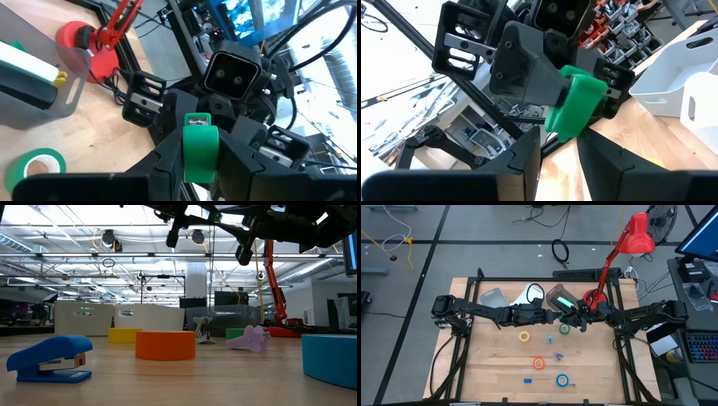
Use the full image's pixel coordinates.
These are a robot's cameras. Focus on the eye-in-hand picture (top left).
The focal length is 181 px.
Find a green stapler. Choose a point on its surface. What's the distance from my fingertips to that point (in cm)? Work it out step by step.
Where the fingertips would meet: pixel (196, 134), depth ≈ 11.0 cm
Green stapler: pixel (199, 148), depth ≈ 8.9 cm
Forward = object depth - fingertip depth = 8.9 - 11.0 = -2.1 cm
Right of the fingertips ≈ 0.0 cm
Down from the fingertips ≈ 0.4 cm
Straight-line distance = sqrt(forward^2 + right^2 + down^2) = sqrt((-2.1)^2 + 0.0^2 + 0.4^2) = 2.1 cm
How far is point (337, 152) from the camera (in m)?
3.768
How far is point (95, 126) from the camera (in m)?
0.368
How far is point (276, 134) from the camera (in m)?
0.186
